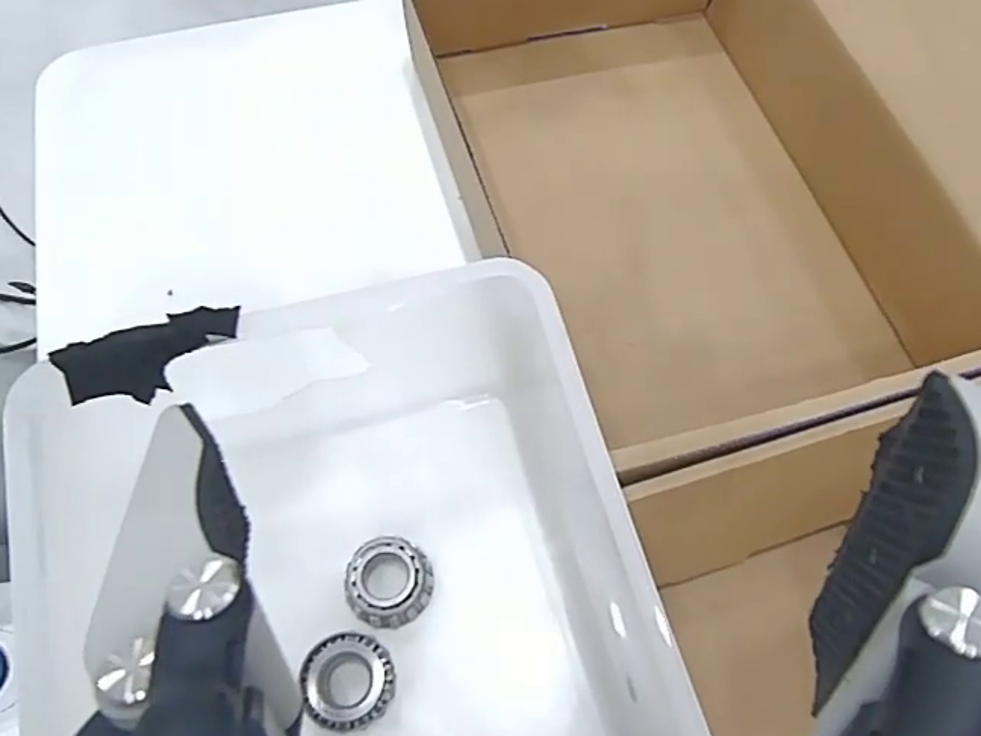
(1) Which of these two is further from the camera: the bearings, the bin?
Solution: bearings
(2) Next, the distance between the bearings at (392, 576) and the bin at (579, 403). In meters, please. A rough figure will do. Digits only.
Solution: 0.12
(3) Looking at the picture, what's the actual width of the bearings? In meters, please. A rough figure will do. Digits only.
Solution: 0.04
